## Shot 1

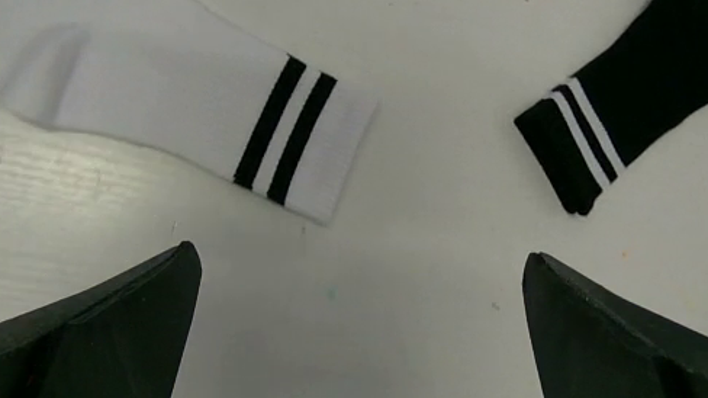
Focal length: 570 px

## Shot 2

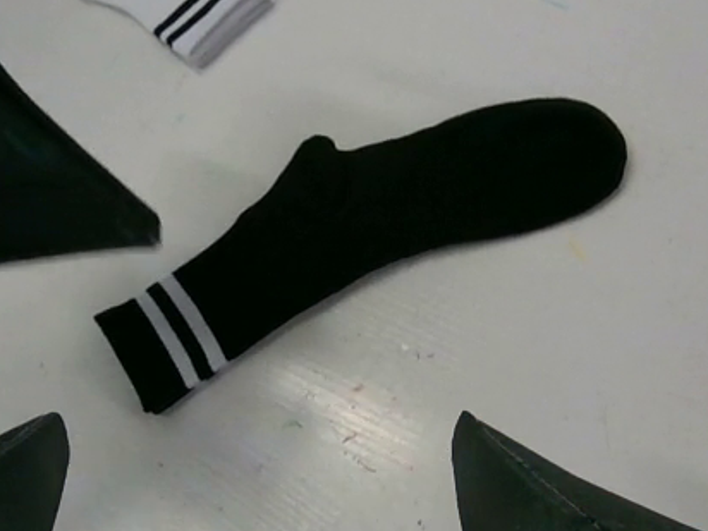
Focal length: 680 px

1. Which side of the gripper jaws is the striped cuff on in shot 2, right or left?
left
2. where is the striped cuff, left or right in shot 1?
right
